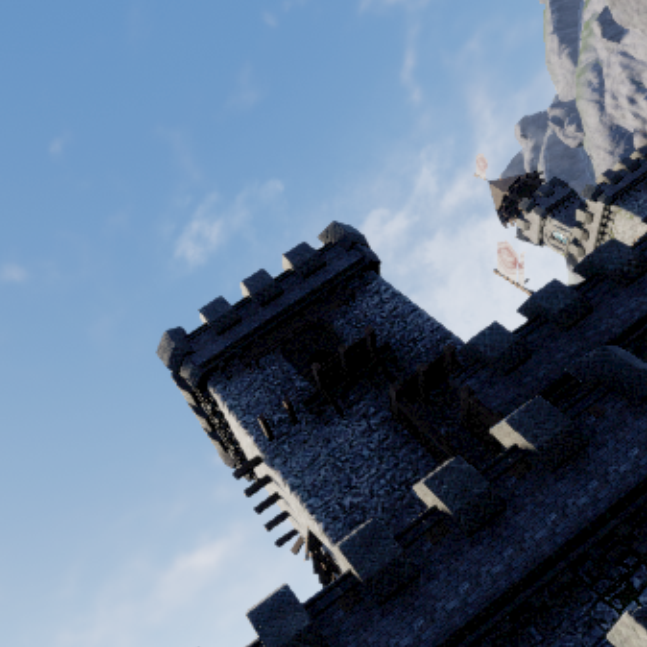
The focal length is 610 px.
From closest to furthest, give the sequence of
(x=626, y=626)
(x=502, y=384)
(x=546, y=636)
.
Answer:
(x=626, y=626)
(x=546, y=636)
(x=502, y=384)

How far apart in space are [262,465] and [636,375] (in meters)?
15.4

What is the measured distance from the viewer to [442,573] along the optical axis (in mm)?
16046

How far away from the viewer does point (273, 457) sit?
81.2ft

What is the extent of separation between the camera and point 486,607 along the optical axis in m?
15.3

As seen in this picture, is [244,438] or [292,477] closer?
[292,477]

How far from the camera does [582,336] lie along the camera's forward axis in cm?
2354

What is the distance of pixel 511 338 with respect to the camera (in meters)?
23.3

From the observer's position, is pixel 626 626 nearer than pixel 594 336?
Yes

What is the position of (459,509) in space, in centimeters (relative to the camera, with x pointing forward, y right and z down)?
(1659, 356, 507)

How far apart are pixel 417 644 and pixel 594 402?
857cm

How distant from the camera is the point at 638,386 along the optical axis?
18.4 metres

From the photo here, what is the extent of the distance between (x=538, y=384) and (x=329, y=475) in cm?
830

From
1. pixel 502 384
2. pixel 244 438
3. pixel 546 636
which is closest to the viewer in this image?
pixel 546 636

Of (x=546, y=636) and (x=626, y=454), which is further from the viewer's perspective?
(x=626, y=454)

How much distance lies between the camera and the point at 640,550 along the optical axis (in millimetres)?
16131

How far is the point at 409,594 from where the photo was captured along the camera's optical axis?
15.8 metres

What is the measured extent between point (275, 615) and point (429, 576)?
415cm

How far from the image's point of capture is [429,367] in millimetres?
24378

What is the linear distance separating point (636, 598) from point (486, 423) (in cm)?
799

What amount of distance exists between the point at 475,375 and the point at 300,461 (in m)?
7.49

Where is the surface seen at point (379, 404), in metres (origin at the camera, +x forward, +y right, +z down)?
(25.67, 2.18, 3.49)

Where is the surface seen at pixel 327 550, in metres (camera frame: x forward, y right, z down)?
(24.11, 0.08, 9.19)
